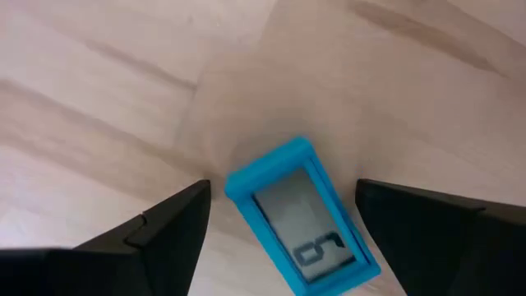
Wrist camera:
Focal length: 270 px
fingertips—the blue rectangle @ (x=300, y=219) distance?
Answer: Looks like 1.2 centimeters.
